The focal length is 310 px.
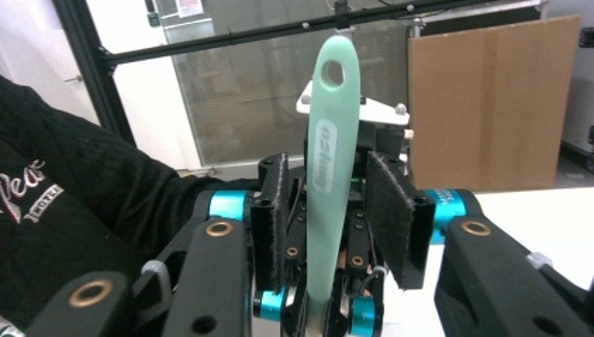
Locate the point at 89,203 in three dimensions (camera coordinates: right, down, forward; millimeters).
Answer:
(-241, 41, 354)

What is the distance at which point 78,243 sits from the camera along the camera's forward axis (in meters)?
0.320

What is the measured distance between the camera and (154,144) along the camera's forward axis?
2.624m

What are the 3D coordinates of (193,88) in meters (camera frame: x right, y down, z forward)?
(-0.830, -0.644, 2.448)

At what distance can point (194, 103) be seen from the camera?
250.0cm

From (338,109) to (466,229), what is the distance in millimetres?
43

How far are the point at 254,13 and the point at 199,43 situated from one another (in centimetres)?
143.0

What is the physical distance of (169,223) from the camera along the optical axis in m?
0.377

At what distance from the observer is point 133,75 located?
2440mm

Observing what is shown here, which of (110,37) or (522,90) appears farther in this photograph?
(110,37)

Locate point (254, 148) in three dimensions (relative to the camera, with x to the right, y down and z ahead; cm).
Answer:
(-36.5, -16.8, 260.7)

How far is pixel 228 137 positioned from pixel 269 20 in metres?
0.973

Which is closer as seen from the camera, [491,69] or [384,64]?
[491,69]

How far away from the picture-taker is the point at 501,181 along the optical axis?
1.798 m

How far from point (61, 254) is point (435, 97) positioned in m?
1.776

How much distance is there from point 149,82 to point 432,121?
212.3cm

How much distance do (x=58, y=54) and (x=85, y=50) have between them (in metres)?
2.064

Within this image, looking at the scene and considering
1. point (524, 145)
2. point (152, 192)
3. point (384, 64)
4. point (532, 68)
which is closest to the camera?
point (152, 192)

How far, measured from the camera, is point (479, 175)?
1802 millimetres

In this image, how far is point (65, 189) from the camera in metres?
0.342

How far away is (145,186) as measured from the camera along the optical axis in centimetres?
38.5

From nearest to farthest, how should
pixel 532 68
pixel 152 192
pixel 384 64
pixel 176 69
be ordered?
pixel 152 192
pixel 532 68
pixel 384 64
pixel 176 69

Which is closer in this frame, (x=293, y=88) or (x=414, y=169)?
(x=414, y=169)
